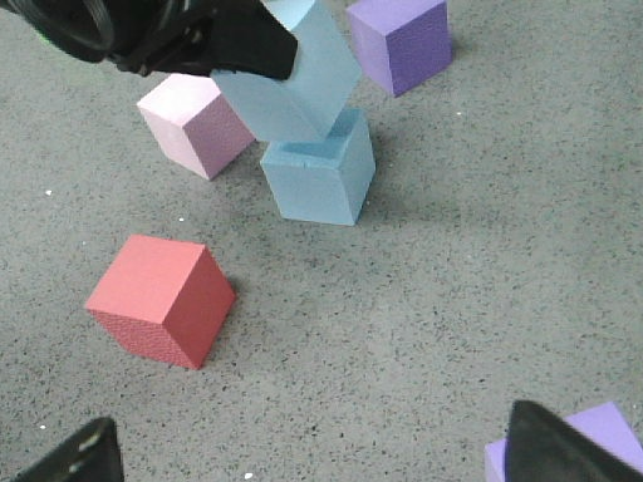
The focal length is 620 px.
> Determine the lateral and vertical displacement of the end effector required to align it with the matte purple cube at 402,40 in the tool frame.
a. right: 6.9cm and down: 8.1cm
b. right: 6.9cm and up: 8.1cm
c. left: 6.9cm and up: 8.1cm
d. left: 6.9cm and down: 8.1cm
b
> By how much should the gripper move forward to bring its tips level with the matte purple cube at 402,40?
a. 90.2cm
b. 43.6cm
b
